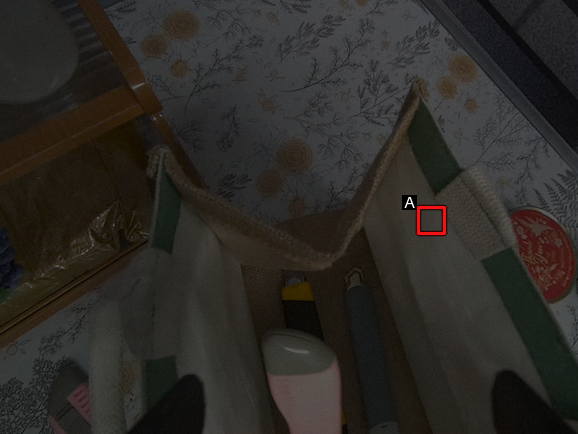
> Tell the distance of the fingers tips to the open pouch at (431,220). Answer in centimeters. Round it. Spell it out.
fourteen centimetres
